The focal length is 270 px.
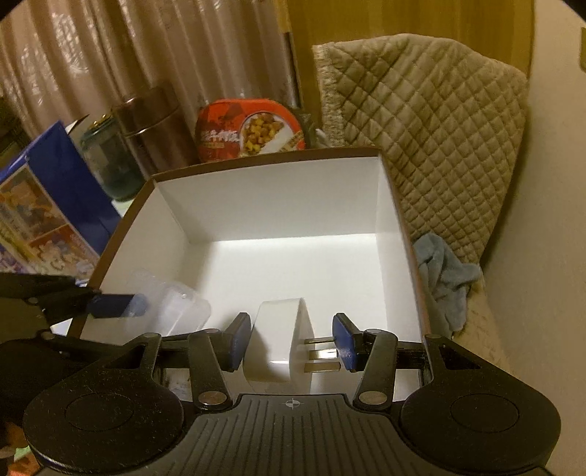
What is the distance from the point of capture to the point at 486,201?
18.54 inches

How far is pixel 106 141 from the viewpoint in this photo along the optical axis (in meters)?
0.386

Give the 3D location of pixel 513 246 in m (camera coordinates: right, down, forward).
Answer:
(0.560, -0.017, 0.528)

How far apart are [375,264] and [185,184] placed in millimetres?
222

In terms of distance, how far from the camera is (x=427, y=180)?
464 millimetres

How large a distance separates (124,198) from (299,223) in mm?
379

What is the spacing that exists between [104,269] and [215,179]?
0.461 ft

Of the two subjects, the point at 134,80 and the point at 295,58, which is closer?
the point at 295,58

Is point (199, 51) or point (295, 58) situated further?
point (199, 51)

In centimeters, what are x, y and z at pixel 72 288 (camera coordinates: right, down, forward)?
(-15.5, 2.5, 14.7)

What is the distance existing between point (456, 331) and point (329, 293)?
37.5cm

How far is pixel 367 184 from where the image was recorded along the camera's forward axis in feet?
0.844

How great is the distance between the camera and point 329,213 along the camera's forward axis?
0.294 metres

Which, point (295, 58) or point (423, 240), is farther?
point (423, 240)

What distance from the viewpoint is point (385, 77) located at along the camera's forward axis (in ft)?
1.135

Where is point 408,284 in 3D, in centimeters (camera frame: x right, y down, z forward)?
(7.2, 1.9, 15.9)

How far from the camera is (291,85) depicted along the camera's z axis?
42.84 inches

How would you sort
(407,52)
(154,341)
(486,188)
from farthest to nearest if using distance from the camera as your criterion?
(486,188) → (407,52) → (154,341)

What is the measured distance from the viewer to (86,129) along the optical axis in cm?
37.8

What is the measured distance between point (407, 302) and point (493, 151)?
448 mm

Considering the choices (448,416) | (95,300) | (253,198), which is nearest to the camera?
(448,416)

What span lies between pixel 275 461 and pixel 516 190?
731mm

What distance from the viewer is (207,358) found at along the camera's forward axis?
7.5cm
